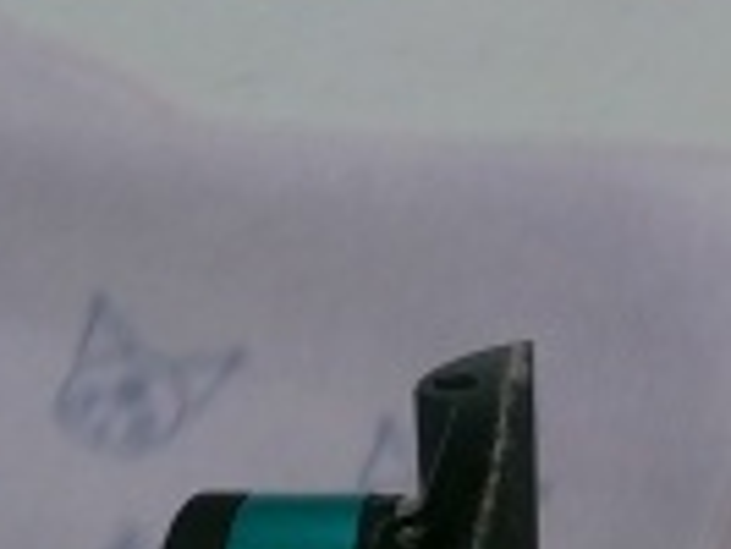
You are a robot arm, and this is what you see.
Input: Which of pixel [8, 447] and pixel [239, 524] is the camera farther from?
Output: Pixel [8, 447]
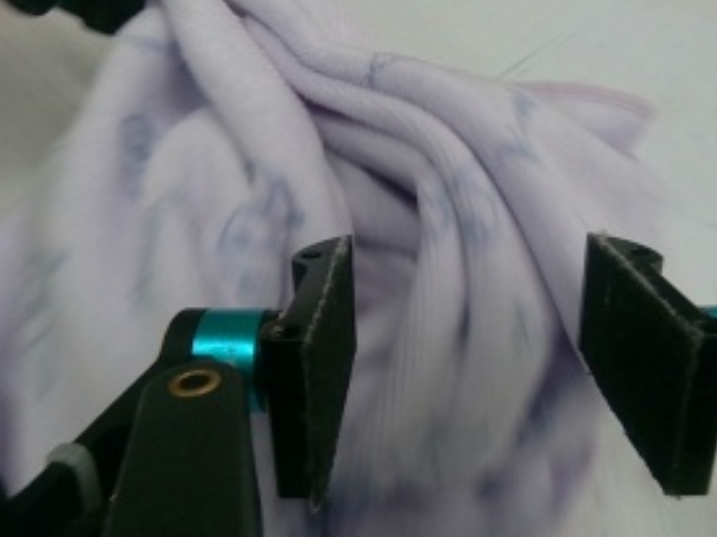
Input: Which of pixel [697, 363] and pixel [395, 405] is the camera farther from?
Output: Pixel [395, 405]
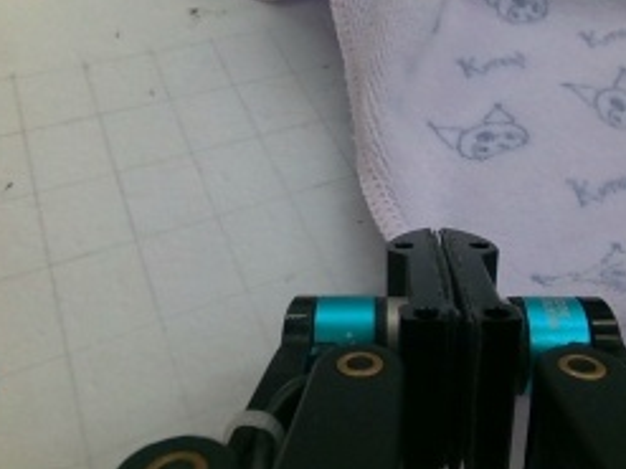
Input: Which of pixel [373, 399] and pixel [209, 348] is the camera farther from?
Output: Pixel [209, 348]
